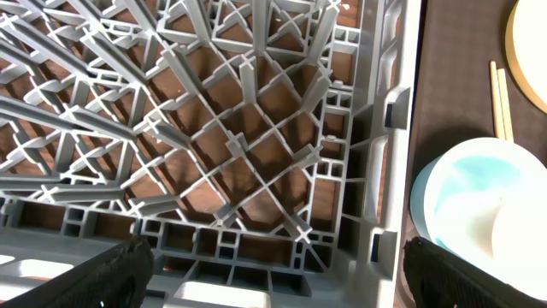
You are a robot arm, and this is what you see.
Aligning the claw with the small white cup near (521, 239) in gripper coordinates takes 163 millimetres right and 58 millimetres down.
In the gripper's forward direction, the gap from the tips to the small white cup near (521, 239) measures 68 millimetres.
